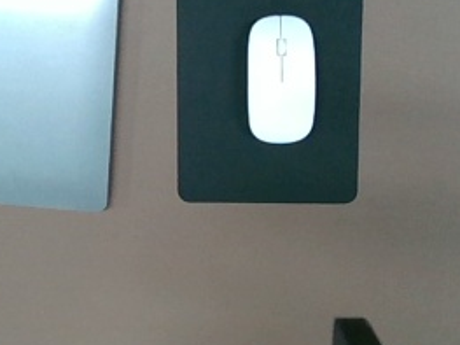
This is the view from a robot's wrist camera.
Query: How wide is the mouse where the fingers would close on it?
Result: 0.058m
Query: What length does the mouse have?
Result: 0.110m
